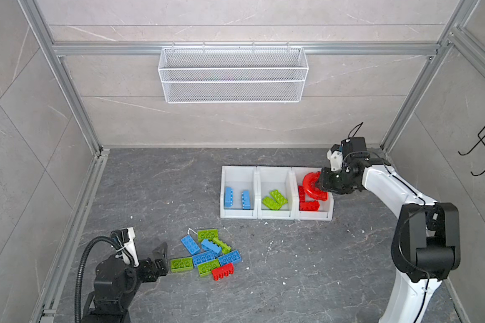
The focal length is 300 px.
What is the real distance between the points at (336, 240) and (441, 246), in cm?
44.5
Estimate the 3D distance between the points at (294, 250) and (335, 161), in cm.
30.2
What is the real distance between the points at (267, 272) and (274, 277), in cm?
2.3
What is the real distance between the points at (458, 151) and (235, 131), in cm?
71.9
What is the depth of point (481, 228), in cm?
82.0
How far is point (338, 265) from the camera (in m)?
0.920
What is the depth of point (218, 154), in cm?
121.2
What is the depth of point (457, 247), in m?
0.534
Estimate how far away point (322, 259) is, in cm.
93.4
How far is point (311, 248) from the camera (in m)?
0.955
